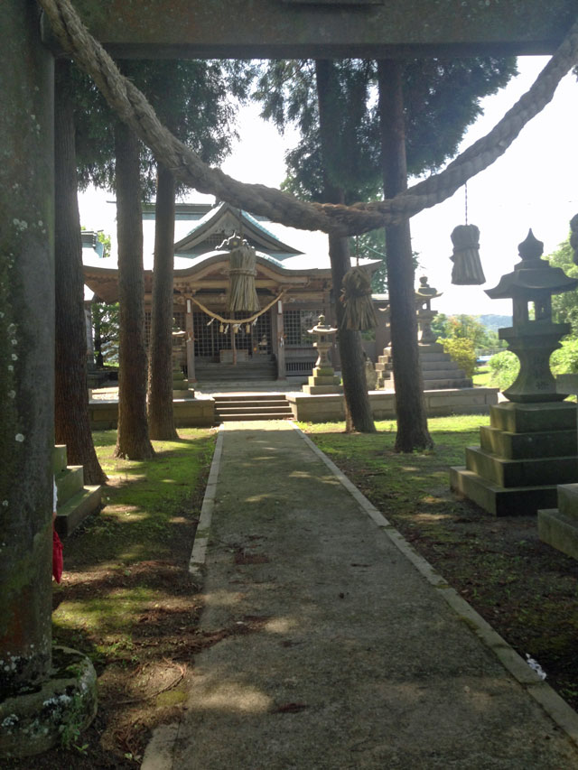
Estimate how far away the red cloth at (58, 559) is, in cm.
371.3
